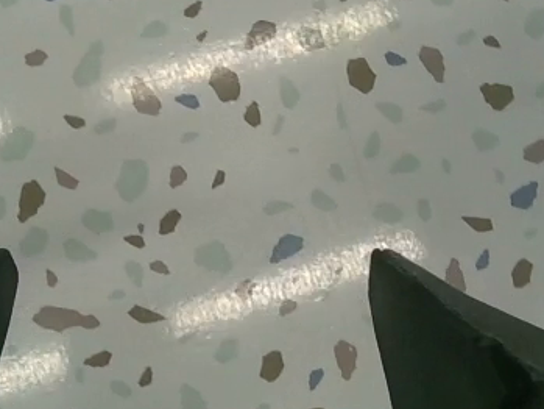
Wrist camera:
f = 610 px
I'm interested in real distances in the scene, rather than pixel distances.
How far would I have to move to get from pixel (476, 328) to pixel (429, 392) in a straight line? 0.8 inches
Which has the larger distance to the camera, pixel (301, 52) or pixel (429, 392)? pixel (301, 52)
Check which of pixel (446, 230) and pixel (427, 364) is farther from the camera. pixel (446, 230)
How far away from the viewer does pixel (452, 144) sit? 13.0 inches
depth of pixel (476, 328) 3.9 inches
